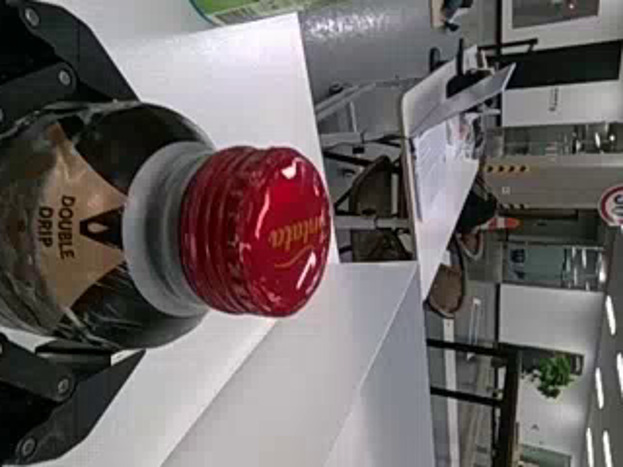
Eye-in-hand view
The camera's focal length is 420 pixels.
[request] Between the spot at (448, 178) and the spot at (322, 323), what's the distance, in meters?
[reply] About 1.267m
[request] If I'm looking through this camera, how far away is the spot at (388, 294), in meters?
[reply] About 0.333m
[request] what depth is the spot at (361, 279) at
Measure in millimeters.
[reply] About 365mm
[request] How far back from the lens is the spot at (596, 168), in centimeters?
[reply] About 707.0cm
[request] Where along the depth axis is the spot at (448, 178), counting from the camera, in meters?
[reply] About 1.460m
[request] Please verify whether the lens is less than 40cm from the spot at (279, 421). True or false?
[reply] True
